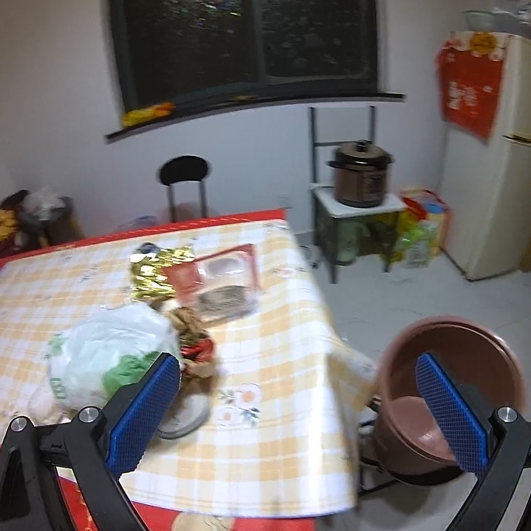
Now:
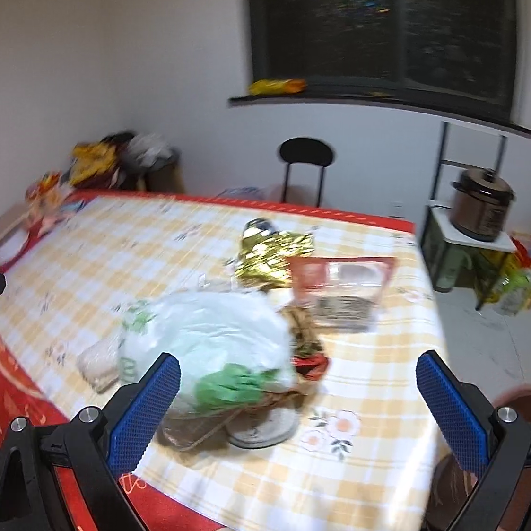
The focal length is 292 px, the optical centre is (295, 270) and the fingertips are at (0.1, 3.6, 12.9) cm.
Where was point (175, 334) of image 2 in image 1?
[81, 346]
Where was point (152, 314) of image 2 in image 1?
[63, 338]
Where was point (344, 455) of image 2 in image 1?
[255, 421]
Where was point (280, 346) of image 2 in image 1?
[162, 337]
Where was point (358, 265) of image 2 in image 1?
[222, 259]
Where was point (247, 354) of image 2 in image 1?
[131, 346]
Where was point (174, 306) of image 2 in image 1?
[78, 327]
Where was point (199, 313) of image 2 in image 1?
[96, 327]
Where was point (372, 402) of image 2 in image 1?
[266, 370]
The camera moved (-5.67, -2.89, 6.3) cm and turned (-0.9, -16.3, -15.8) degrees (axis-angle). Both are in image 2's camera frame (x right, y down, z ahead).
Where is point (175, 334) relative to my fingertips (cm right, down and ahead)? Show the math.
Same point in image 1: (81, 346)
Lens distortion: significant, but it mostly cancels in the depth
Without the rotation = (81, 346) rotated by (0.9, 16.3, 15.8) degrees = (179, 289)
Disparity in y = 289 − 334 = -45 px
Pixels from centre = 289 − 270 = 19 px
Depth = (focal length × move down − pixels from centre × move ahead) ÷ disparity = (292 × (-2.89) − 19 × 6.3) ÷ (-45) = (-843.88 − 119.7) ÷ (-45) = -963.58 ÷ (-45) = 21.4 cm
Right of the camera ≈ -9.5 cm
Down from the camera ≈ 5.1 cm
From the fingertips = (right, down, depth) − fingertips = (-9.5, 5.1, 21.4) − (0.1, 3.6, 12.9) = (-9.6, 1.5, 8.5) cm
Between the fingers? no
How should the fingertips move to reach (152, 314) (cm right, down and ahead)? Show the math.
Same point in image 1: (63, 338)
Lens distortion: too large to triangulate
Estimated depth ≈ 22.5 cm
Right of the camera ≈ -12.2 cm
Down from the camera ≈ 3.7 cm
From the fingertips = (right, down, depth) − fingertips = (-12.2, 3.7, 22.5) − (0.1, 3.6, 12.9) = (-12.3, 0.1, 9.6) cm
Between the fingers? no
